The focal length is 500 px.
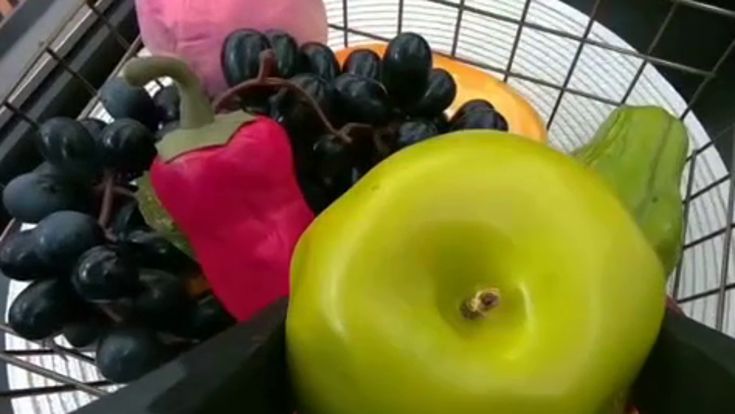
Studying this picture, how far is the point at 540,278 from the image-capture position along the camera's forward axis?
0.079 meters

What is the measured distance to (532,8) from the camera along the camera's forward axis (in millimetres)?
309

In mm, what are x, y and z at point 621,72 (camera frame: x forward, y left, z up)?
(285, -149, 80)

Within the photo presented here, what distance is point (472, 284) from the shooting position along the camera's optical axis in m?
0.083

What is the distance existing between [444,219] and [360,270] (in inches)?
0.64

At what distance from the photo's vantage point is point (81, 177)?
0.161 metres

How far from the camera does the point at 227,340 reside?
0.273 ft

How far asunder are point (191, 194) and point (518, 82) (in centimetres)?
21.6

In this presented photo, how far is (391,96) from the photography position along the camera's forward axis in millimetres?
168

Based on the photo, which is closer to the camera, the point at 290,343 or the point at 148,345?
the point at 290,343

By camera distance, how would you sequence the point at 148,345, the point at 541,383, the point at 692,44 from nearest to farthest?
the point at 541,383 < the point at 148,345 < the point at 692,44

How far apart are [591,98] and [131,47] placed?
26.0cm

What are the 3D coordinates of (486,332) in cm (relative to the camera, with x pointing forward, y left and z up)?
(8.0, -2.0, -2.1)

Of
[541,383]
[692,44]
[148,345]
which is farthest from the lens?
[692,44]

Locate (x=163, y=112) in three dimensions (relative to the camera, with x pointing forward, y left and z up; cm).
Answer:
(17.1, 6.5, 3.0)

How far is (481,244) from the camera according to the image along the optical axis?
8.2 cm

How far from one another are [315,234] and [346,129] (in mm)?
75

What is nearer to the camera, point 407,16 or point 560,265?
point 560,265

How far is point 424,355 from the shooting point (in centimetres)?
7.6

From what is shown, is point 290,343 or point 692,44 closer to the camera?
point 290,343

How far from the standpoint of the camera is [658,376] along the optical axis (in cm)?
8.2

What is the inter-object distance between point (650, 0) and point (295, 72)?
262mm

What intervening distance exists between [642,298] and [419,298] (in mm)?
37
